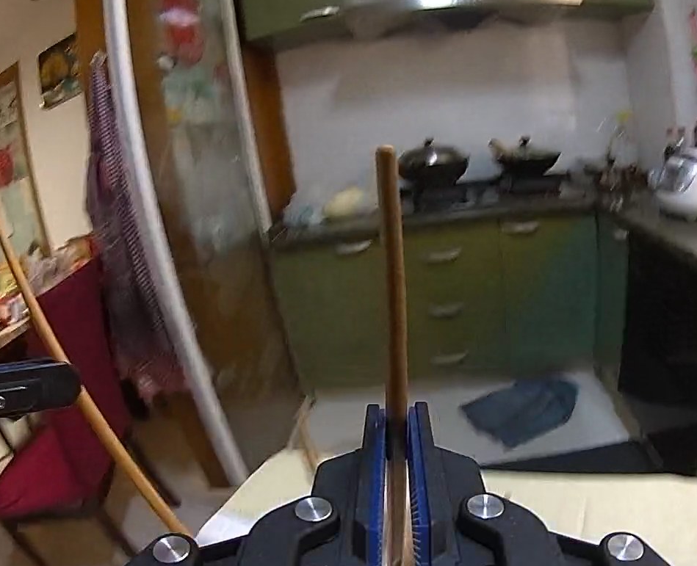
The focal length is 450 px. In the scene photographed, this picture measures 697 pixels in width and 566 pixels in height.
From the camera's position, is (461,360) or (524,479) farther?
(461,360)

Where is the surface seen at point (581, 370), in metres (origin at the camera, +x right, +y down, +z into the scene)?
(1.020, 0.377, 1.777)

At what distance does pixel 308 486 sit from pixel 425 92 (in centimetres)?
188.1

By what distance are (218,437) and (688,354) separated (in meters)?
1.304

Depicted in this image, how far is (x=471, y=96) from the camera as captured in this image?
1.951m

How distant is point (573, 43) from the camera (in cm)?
178.5

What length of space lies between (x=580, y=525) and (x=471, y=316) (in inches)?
54.36

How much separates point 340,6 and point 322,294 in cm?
117.2

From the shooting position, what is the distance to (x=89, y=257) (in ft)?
7.184

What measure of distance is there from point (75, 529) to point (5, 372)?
1.884 meters

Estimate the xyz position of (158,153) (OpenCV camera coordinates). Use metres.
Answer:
(-0.518, -0.355, 1.117)

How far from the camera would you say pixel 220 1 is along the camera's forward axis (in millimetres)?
1474

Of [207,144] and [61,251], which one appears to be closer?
[207,144]

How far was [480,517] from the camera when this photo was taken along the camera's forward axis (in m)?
0.074

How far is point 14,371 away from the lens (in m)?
0.143

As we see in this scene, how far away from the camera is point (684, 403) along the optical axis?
0.959m

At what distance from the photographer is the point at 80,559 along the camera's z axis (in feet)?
4.094

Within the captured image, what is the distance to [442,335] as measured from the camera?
1.795 metres

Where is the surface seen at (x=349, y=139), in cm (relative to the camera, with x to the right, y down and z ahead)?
(-0.4, -68.9, 209.5)

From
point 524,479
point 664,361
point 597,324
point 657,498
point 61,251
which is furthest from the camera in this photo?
point 61,251

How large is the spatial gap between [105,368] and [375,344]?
1.065 meters

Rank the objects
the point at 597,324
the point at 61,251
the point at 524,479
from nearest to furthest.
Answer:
the point at 524,479 < the point at 597,324 < the point at 61,251

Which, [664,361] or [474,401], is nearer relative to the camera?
[664,361]
